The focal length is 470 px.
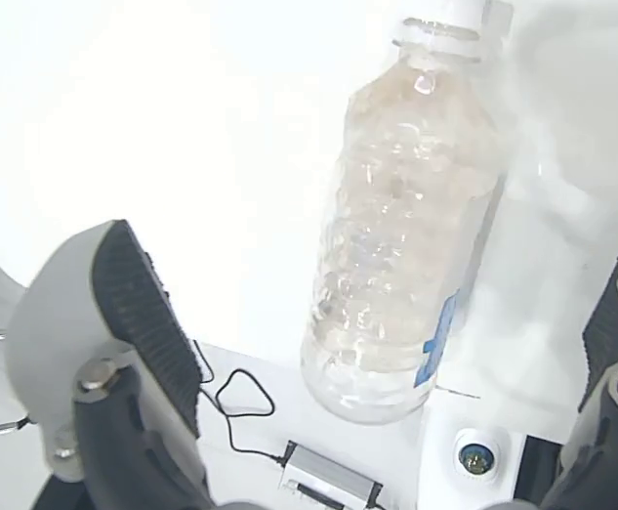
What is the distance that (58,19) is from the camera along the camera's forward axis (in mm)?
256

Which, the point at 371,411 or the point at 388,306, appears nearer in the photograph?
the point at 388,306

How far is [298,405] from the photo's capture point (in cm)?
128.4

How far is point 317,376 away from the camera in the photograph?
0.208 meters

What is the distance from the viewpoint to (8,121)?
0.308 m

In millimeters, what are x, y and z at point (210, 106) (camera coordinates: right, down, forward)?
(-50, -75, 242)

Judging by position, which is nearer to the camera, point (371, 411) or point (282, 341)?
point (371, 411)

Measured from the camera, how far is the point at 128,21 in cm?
23.9

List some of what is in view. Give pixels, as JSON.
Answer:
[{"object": "clear plastic water bottle", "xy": [403, 217]}]

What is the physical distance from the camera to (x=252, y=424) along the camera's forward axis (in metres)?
1.389

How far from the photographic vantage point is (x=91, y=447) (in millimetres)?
77

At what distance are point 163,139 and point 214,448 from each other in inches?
55.63

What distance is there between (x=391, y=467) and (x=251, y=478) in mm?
480

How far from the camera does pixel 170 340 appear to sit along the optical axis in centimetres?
11.0

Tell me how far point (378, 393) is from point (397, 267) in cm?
6.0

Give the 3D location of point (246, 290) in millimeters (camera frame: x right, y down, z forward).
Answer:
(-37, 21, 292)

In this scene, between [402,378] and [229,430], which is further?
[229,430]

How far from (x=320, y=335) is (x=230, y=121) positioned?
0.387 feet
